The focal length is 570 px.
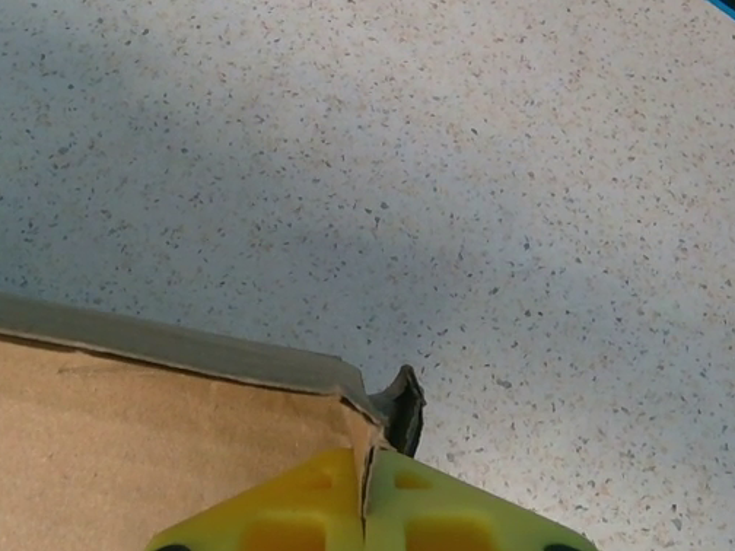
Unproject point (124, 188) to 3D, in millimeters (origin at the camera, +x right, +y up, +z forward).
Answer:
(-125, 45, 291)

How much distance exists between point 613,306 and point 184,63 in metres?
0.267

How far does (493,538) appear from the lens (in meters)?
0.067

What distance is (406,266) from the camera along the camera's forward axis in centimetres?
29.3

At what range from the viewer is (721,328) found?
0.983 ft

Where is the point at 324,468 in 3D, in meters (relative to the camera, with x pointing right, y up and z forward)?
(-0.006, -0.028, 0.084)

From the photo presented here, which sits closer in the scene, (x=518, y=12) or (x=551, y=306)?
(x=551, y=306)

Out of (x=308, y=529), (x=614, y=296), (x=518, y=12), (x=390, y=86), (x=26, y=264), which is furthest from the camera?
(x=518, y=12)

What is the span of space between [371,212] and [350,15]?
0.126 m

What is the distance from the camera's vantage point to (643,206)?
31.6 cm

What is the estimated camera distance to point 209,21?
1.067 ft

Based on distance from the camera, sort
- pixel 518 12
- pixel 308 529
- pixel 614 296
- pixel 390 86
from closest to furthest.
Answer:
1. pixel 308 529
2. pixel 614 296
3. pixel 390 86
4. pixel 518 12

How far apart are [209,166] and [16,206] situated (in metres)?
0.098

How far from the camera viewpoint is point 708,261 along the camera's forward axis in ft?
1.018

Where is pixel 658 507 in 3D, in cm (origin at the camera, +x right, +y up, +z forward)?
(13.7, -11.0, 27.0)

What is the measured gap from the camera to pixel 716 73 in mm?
348

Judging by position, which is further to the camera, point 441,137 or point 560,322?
point 441,137

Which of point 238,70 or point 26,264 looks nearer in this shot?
point 26,264

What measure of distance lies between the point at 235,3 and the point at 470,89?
14.6cm

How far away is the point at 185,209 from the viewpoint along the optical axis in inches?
11.45

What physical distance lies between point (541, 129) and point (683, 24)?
5.03 inches

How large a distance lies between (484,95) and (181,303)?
20.3 cm

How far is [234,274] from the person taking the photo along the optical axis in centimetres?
28.3
